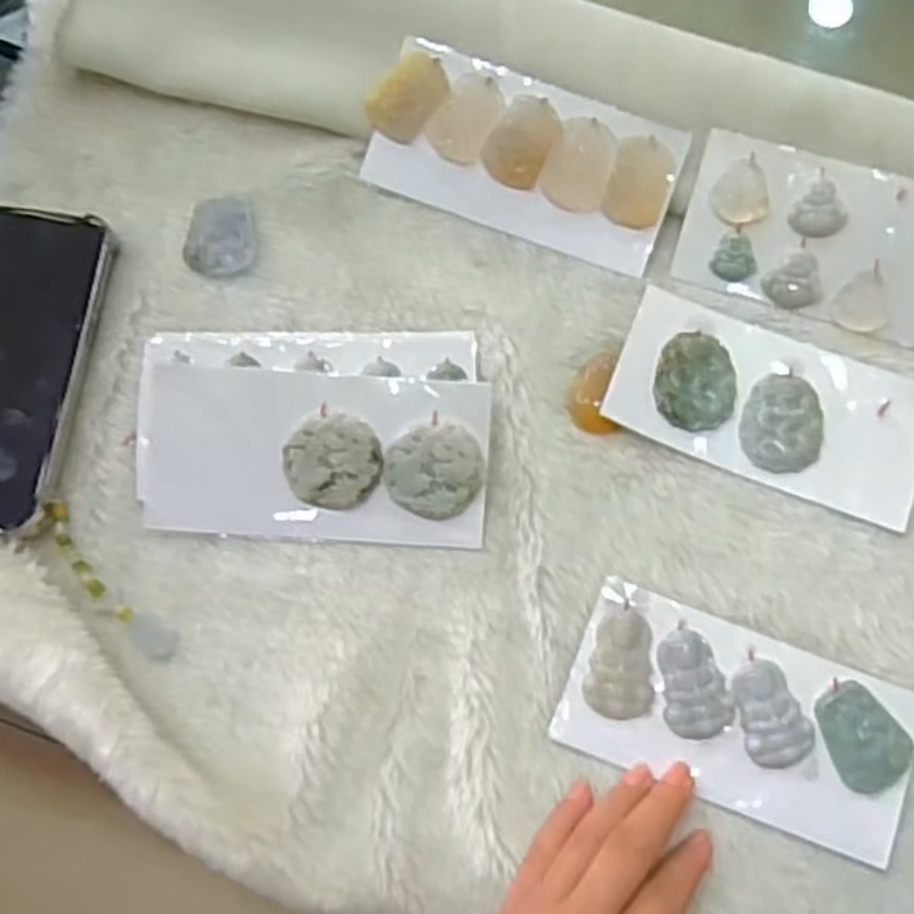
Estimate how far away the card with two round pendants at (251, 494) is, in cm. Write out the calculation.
Edge pixels: (140, 477), (485, 496)
Actual size ≈ 15.9 cm
Size in the image = √((485 − 140)² + (496 − 477)²) = 346 px
Focal length ≈ 940 px
Depth = focal length × actual size ÷ size in the image = 940 × 15.9 ÷ 346 = 43.2 cm
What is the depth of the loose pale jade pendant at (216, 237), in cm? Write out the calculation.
Edge pixels: (220, 196), (220, 279)
Actual size ≈ 4.2 cm
Size in the image = 279 − 196 = 83 px
Depth = focal length × actual size ÷ size in the image = 940 × 4.2 ÷ 83 = 47.6 cm
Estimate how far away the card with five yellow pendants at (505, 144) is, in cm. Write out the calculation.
Edge pixels: (366, 102), (667, 210)
Actual size ≈ 16.3 cm
Size in the image = √((667 − 366)² + (210 − 102)²) = 320 px
Depth = focal length × actual size ÷ size in the image = 940 × 16.3 ÷ 320 = 47.9 cm
